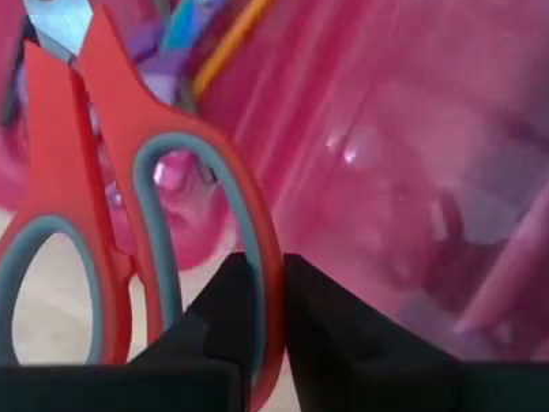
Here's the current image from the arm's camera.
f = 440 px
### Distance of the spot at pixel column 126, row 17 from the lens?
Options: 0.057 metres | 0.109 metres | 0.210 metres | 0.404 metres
0.210 metres

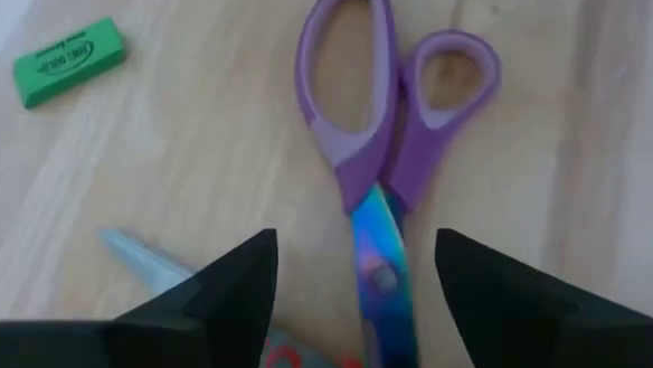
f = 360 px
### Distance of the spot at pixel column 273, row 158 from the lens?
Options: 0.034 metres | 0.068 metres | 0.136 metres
0.136 metres

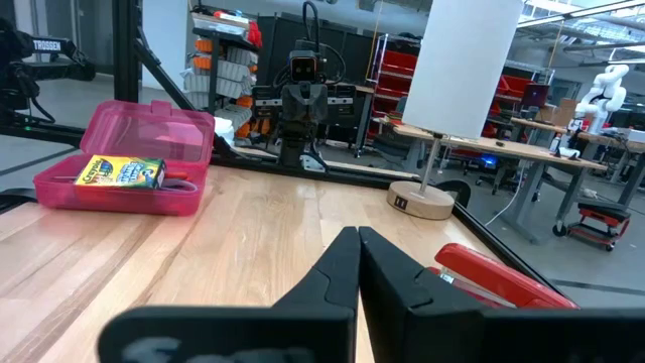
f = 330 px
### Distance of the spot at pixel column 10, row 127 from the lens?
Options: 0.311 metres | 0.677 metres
0.677 metres

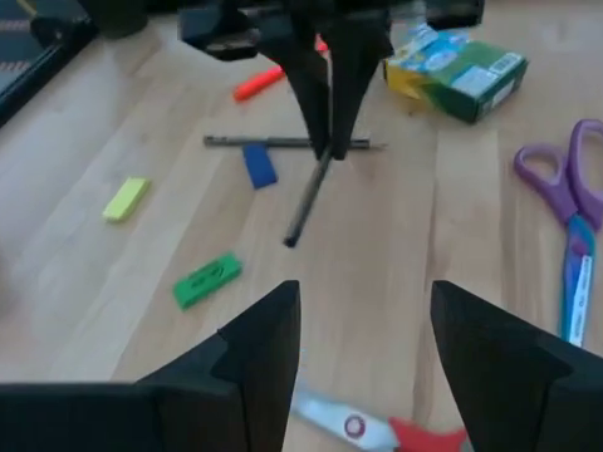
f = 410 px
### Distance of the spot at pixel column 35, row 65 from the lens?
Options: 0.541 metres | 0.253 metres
0.541 metres

